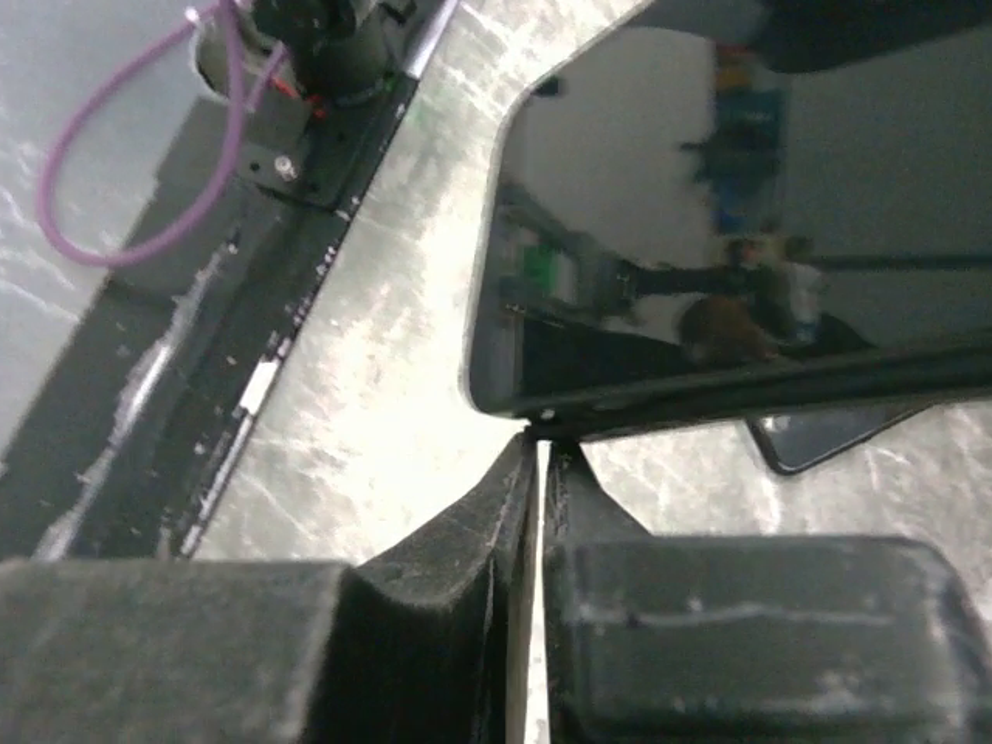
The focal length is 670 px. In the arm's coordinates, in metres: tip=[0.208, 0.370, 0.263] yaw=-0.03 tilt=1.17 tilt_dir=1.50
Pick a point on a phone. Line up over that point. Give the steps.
Phone: pixel (905, 228)
Where the gripper would land: (547, 453)
Gap right in the image ≈ 0.037 m
Gap up in the image ≈ 0.013 m
Image right, in the arm's axes = (cos(yaw), sin(yaw)) = (cos(-0.03), sin(-0.03)) = (1.000, -0.030)
Image up, in the arm's axes = (-sin(yaw), cos(yaw)) = (0.030, 1.000)
Move = gap right × image right + gap up × image up = 0.037 × (1.000, -0.030) + 0.013 × (0.030, 1.000) = (0.037, 0.012) m
New position = tip + move = (0.208, 0.370) + (0.037, 0.012) = (0.245, 0.382) m
Distance to move = √(0.037² + 0.012²) = 0.039 m
Lined up to begin with (within 0.02 m)? 0.039 ≥ 0.02, so no
